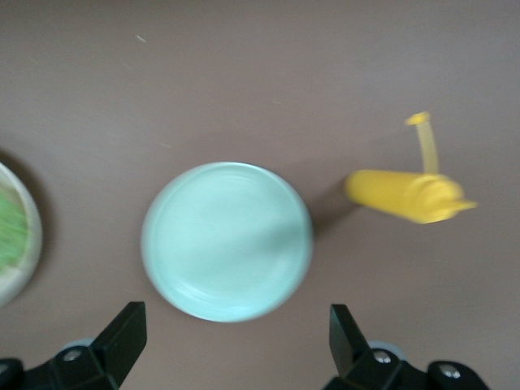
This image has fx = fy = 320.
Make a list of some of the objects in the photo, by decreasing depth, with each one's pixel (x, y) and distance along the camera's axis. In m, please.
light turquoise plate: [221, 241]; 0.399 m
white bowl: [13, 279]; 0.344 m
green shredded material: [13, 222]; 0.336 m
yellow squeeze bottle: [428, 197]; 0.284 m

